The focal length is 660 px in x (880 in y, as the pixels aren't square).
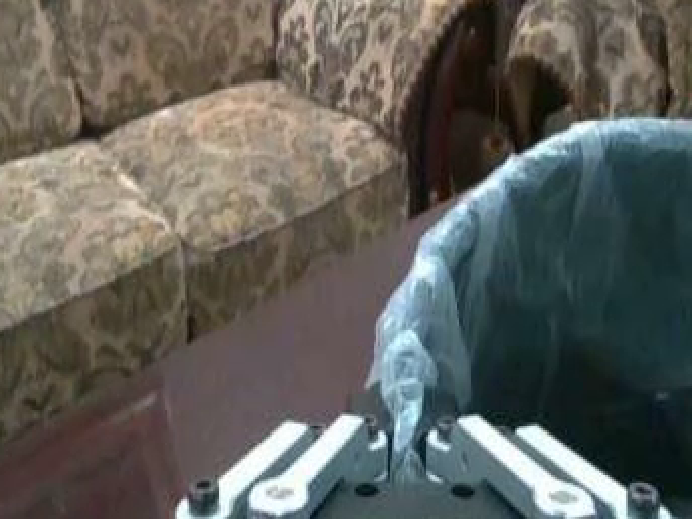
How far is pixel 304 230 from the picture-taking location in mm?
1332

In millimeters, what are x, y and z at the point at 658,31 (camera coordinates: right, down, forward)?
(678, -372, 1367)

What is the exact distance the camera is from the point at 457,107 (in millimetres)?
1586

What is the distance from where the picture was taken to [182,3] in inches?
66.90

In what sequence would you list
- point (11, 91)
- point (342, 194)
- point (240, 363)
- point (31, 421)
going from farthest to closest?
point (11, 91) → point (342, 194) → point (31, 421) → point (240, 363)

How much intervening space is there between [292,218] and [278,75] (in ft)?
2.106

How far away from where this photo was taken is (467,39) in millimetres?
1514

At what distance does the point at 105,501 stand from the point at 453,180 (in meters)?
1.252

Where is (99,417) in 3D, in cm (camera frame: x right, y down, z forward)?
(-28.8, 13.7, 78.9)

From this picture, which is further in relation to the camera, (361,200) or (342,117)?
(342,117)

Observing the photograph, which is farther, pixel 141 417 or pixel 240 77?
pixel 240 77

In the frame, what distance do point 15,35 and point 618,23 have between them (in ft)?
4.520

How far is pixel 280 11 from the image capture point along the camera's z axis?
6.079 feet

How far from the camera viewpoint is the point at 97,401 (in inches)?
31.91

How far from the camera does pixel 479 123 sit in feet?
5.450

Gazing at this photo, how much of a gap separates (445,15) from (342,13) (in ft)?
1.056

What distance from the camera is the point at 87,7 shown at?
160.3 centimetres

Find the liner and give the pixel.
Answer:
[409,367]
